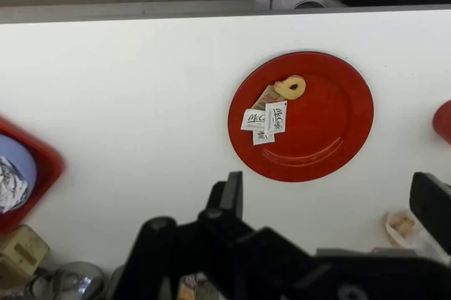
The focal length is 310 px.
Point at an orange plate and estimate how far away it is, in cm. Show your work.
Location: (329, 116)
Edge pixels: (228, 116), (372, 116)
Size in the image = 372 - 228 = 144 px
True size ~ 26.0 cm
Distance from the camera = focal length * true size / size in the image = 310 * 26.0 / 144 = 56.0 cm
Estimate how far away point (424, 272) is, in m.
0.09
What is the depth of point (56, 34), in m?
0.47
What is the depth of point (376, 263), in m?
0.09
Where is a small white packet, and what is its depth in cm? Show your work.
Location: (275, 108)
Edge pixels: (274, 133), (276, 102)
Size in the image = sqrt((276 - 274)**2 + (133 - 102)**2) = 31 px
True size ~ 6.0 cm
Distance from the camera = focal length * true size / size in the image = 310 * 6.0 / 31 = 60.0 cm
